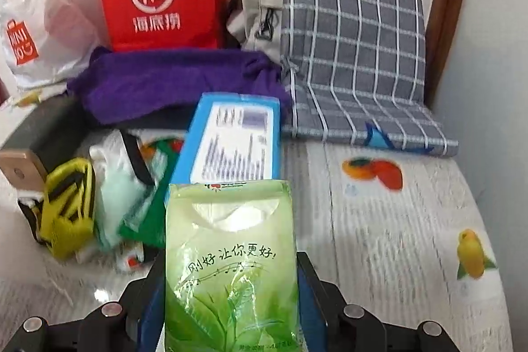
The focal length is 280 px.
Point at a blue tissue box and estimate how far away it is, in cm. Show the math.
Location: (231, 142)
Edge pixels: (185, 138), (280, 139)
Apparent span = sqrt((280 - 185)**2 + (139 - 138)**2) = 95 px
Physical span ~ 8.8 cm
Distance = focal length * physical span / apparent span = 280 * 8.8 / 95 = 25.9 cm
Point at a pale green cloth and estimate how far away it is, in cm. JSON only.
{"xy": [119, 197], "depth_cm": 24.4}
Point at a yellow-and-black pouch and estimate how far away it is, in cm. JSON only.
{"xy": [69, 205], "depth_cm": 24.1}
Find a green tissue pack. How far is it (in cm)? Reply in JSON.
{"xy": [231, 273], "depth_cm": 9.5}
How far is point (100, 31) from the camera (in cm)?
49.9
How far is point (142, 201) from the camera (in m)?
0.243
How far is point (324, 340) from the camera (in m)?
0.066
